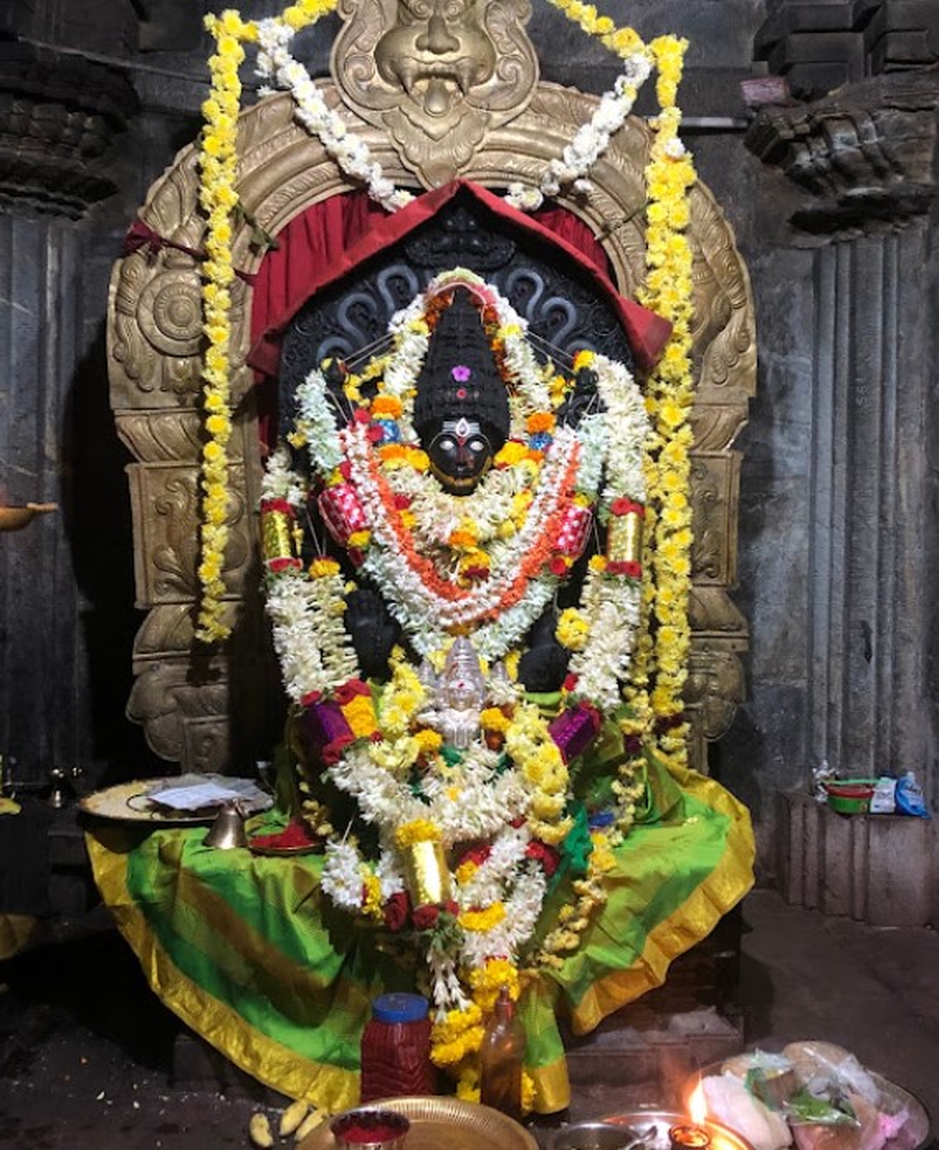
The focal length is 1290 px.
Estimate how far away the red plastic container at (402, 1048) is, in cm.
355.3
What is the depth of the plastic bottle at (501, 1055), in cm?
367.0
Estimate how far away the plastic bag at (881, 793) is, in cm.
566.2
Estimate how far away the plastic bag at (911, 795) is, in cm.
564.5
